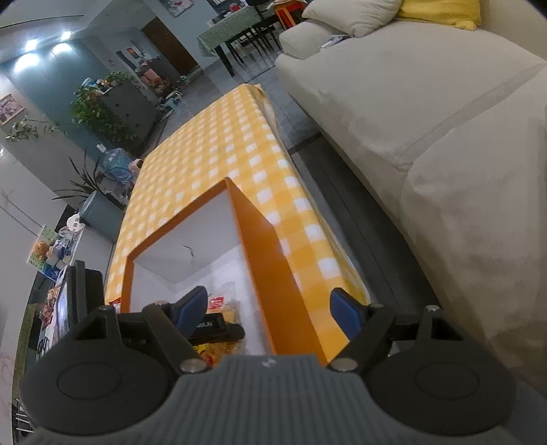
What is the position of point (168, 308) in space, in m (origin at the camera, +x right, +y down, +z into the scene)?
(-0.041, 0.031, 0.093)

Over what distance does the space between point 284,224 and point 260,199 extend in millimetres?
86

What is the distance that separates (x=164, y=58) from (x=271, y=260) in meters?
5.882

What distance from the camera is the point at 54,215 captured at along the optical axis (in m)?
1.555

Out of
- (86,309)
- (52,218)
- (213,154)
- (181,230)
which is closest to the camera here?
(86,309)

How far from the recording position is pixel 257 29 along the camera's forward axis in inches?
104.91

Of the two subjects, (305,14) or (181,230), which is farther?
(305,14)

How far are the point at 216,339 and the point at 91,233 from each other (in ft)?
6.328

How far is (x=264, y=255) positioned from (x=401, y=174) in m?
0.287

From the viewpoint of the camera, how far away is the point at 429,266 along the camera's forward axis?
15.16 inches

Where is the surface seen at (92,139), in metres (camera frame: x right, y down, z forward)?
(-2.017, -1.032, 2.268)

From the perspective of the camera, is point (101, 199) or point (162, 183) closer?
point (162, 183)

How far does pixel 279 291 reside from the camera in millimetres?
240

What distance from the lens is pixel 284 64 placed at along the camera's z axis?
93.7 centimetres

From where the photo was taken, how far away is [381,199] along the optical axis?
514 mm

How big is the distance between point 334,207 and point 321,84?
43.1cm

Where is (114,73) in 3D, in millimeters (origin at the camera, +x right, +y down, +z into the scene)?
(-2422, -2436, 2887)

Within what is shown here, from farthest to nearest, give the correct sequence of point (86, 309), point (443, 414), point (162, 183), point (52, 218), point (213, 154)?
point (52, 218), point (162, 183), point (213, 154), point (86, 309), point (443, 414)

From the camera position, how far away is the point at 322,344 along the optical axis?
25.3cm

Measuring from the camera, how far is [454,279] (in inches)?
11.68

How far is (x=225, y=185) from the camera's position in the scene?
1.073 feet

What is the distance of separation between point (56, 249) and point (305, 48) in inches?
77.12

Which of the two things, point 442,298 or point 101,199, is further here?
point 101,199
